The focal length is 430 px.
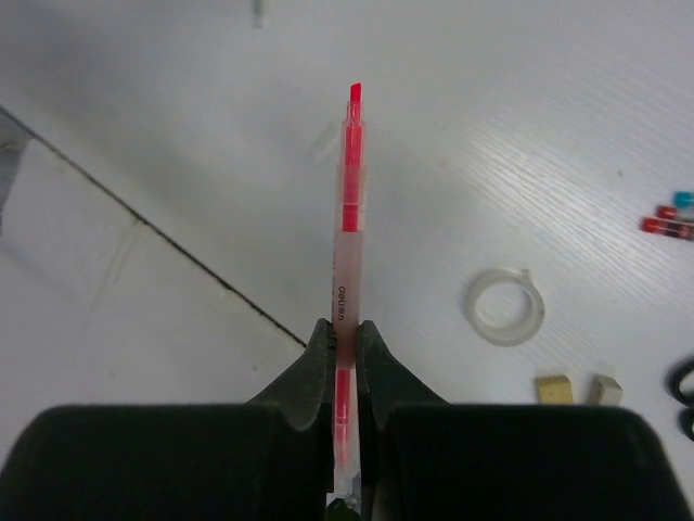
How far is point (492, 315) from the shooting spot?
30.8 centimetres

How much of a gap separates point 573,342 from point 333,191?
0.204m

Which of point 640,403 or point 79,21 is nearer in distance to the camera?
point 640,403

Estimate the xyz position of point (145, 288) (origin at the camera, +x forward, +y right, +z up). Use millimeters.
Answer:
(376, -183, -22)

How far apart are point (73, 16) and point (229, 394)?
342 mm

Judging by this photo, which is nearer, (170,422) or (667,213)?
(170,422)

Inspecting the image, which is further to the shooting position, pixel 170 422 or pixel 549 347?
pixel 549 347

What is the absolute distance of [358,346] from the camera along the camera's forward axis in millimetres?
116

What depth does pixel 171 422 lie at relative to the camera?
3.3cm

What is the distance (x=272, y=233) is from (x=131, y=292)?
149 mm

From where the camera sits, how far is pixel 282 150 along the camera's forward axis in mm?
326

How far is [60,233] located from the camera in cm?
38.8

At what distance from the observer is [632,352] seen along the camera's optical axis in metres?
0.290

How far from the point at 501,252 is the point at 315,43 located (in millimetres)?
201

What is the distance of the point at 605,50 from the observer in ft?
0.867

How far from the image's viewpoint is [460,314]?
314 mm

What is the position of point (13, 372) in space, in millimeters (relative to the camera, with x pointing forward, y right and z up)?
(433, -348, -112)

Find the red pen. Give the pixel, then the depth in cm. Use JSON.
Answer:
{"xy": [349, 174], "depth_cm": 13.2}
